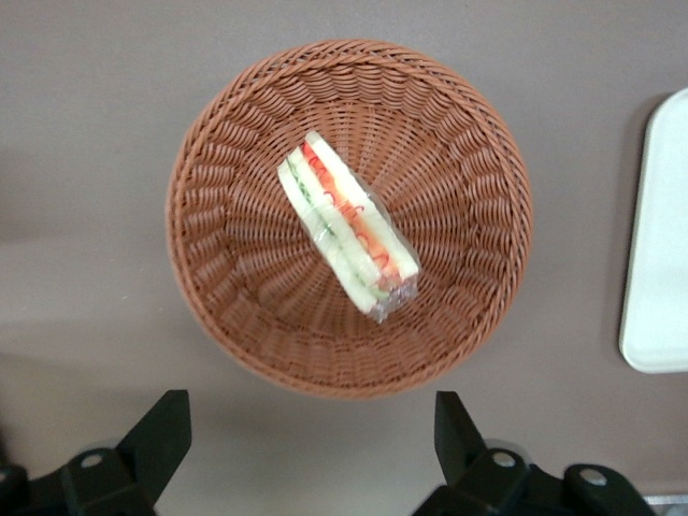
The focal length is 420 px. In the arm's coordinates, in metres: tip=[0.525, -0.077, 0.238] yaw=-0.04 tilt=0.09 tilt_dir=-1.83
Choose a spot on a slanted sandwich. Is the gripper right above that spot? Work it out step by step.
Slanted sandwich: pixel (346, 225)
Where the gripper would land: (337, 255)
Offset right in the picture ≈ 0.010 m
Offset up in the picture ≈ 0.044 m
Picture right, in the arm's axes = (cos(yaw), sin(yaw)) = (cos(-0.04), sin(-0.04)) = (0.999, -0.040)
Picture up, in the arm's axes = (-sin(yaw), cos(yaw)) = (0.040, 0.999)
Move = offset right · picture right + offset up · picture up = 0.010 · (0.999, -0.040) + 0.044 · (0.040, 0.999) = (0.012, 0.044) m
Target = tip + move = (0.525, -0.077) + (0.012, 0.044) = (0.537, -0.033) m
Distance to move = √(0.012² + 0.044²) = 0.046 m
Lined up (within 0.02 m)? 0.046 ≥ 0.02, so no
